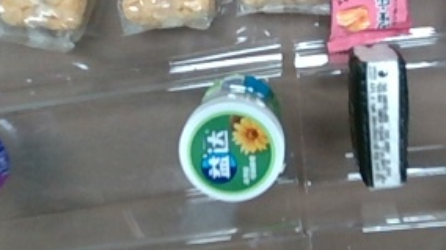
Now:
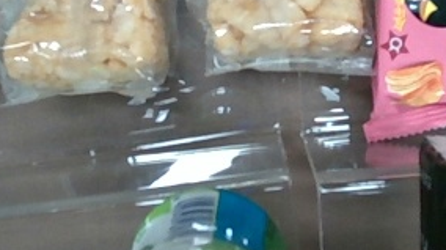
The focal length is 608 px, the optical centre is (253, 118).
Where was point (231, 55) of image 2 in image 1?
[250, 4]
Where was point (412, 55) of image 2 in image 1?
[350, 2]
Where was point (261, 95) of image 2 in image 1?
[270, 27]
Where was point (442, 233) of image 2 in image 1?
[352, 91]
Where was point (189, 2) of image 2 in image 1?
out of view
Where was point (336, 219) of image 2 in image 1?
[317, 103]
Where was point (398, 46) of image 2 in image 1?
out of view
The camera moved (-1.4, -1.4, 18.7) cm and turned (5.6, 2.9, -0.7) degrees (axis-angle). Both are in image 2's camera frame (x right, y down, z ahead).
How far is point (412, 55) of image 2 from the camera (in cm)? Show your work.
In image 1: (350, 2)
Lens distortion: small
Corrected for the turn = (350, 2) rotated by (-5.6, -2.9, 0.7) degrees = (319, 64)
Parallax in x = 319 - 412 = -93 px
Pixels from centre = 319 - 253 = 66 px
Depth = (focal length * move right - pixels from centre * move ahead) / parallax = (608 * (-1.4) - 66 * 18.7) / (-93) = (-851.2 - 1234.2) / (-93) = -2085.4 / (-93) = 22.4 cm
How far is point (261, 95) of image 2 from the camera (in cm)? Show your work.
In image 1: (270, 27)
Lens distortion: small
Corrected for the turn = (270, 27) rotated by (-5.6, -2.9, 0.7) degrees = (240, 87)
Parallax in x = 240 - 261 = -21 px
Pixels from centre = 240 - 253 = -13 px
Depth = (focal length * move right - pixels from centre * move ahead) / parallax = (608 * (-1.4) - (-13) * 18.7) / (-21) = (-851.2 - (-243.1)) / (-21) = -608.1 / (-21) = 29.0 cm
